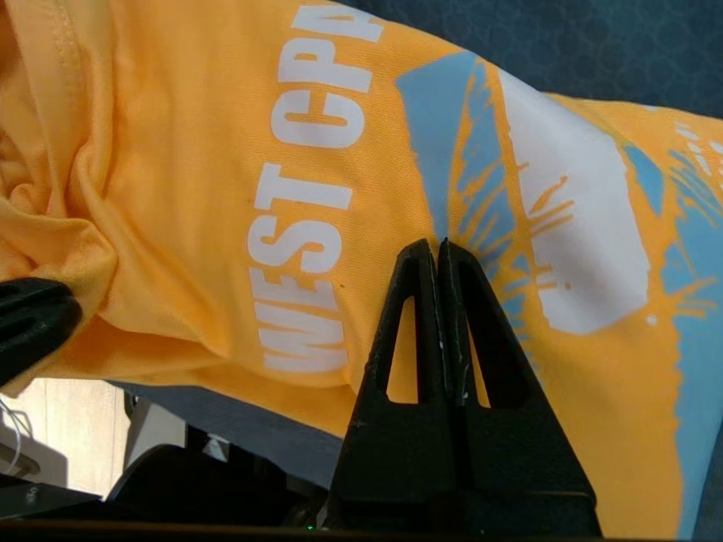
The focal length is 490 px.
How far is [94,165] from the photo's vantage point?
0.156 meters

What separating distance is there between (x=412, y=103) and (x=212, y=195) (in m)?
0.065

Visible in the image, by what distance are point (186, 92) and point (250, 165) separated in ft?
0.101

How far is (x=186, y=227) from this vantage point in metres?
0.151

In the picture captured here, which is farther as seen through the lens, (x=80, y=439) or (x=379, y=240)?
(x=80, y=439)

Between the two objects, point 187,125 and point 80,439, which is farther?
point 80,439

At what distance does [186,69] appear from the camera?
0.148 meters

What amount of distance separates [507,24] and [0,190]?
181mm

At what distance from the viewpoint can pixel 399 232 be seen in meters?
0.134

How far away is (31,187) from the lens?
166 mm

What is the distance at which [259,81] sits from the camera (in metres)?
0.142

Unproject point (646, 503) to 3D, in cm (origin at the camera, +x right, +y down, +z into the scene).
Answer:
(7.6, 6.2, 12.3)

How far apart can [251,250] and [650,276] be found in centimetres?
10.9

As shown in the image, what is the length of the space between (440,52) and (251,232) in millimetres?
73

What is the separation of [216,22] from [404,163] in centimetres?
7.4

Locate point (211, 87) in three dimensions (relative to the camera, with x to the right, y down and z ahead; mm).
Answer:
(-44, -54, 145)

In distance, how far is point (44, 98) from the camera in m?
0.156

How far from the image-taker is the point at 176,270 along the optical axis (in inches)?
6.16

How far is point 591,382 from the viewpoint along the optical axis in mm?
122

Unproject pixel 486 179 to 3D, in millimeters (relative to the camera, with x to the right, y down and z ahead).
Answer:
(33, -24, 125)

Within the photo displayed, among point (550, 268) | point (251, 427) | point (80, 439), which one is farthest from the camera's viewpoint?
point (80, 439)

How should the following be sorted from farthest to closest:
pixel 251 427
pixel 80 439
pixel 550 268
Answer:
1. pixel 80 439
2. pixel 251 427
3. pixel 550 268

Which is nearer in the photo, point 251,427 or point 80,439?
point 251,427
